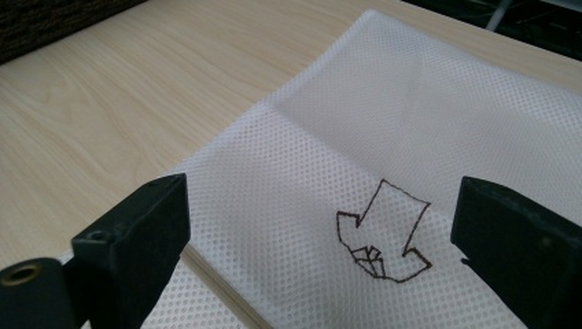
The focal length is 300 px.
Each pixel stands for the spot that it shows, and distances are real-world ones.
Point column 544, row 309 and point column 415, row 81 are 23.8 centimetres apart.
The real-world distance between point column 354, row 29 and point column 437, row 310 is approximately 27.3 centimetres.
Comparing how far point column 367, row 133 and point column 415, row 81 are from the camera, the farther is point column 415, row 81.
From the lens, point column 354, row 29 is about 31.6 centimetres away.
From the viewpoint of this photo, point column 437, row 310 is 16.2 centimetres away.
